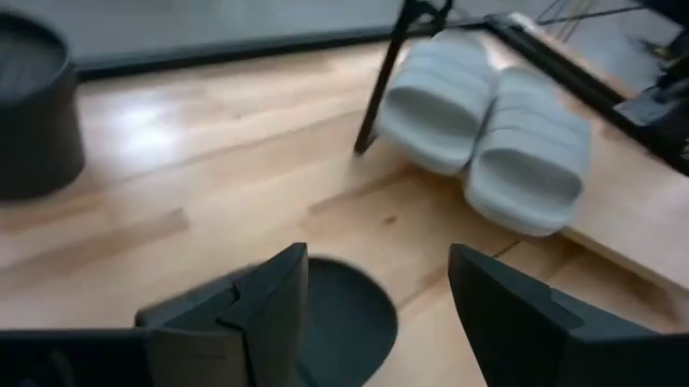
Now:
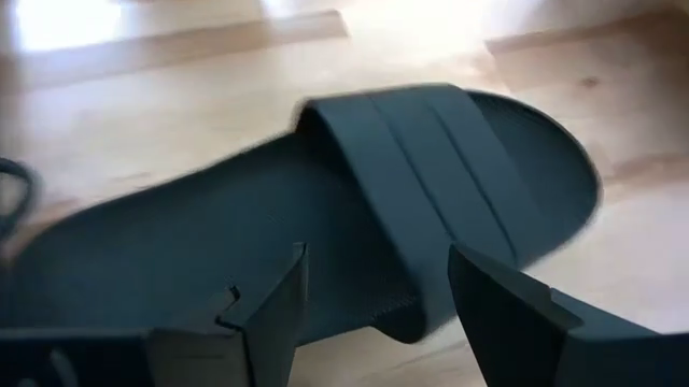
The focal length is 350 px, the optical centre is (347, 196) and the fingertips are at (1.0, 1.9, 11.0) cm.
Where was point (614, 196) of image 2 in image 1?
[412, 313]
